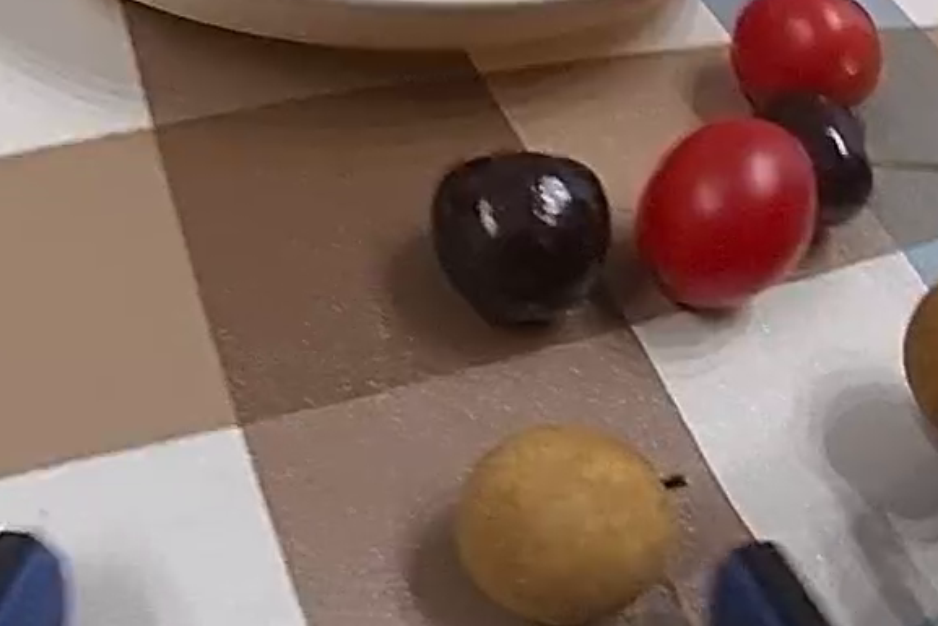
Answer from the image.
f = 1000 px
If a sheet slid horizontally across the camera's lens and covered the red cherry tomato near x=733, y=195 before the dark cherry near x=516, y=225, which side did it come in from, right or left? -> right
If a pointer landed on the red cherry tomato near x=733, y=195 when it was meant for the dark cherry near x=516, y=225, which direction would correct it, left or right? -> left
